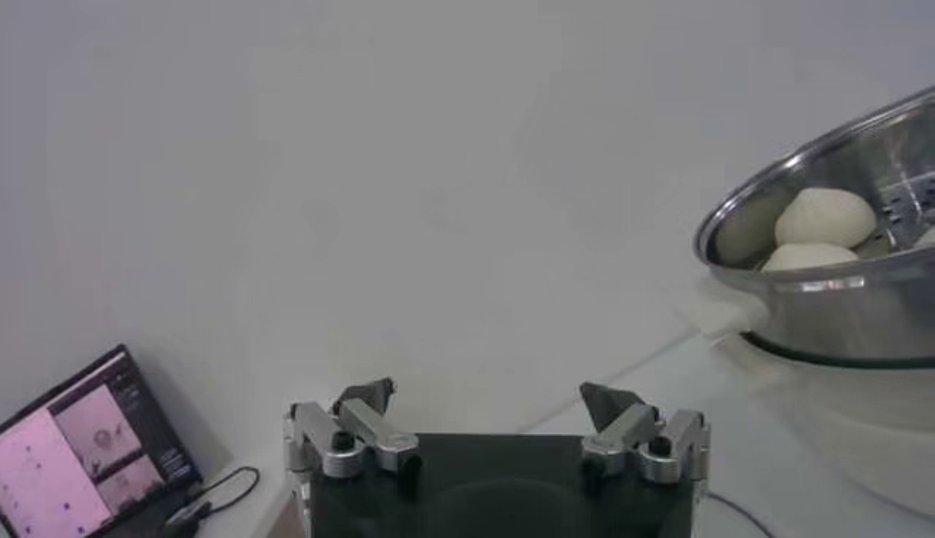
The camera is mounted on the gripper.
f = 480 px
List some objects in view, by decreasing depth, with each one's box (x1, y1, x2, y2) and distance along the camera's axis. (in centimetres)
laptop: [0, 345, 202, 538], 77.6 cm
white steamed bun: [774, 187, 877, 249], 42.4 cm
white steamed bun: [763, 243, 859, 272], 37.5 cm
metal steamer pot: [694, 88, 935, 368], 27.5 cm

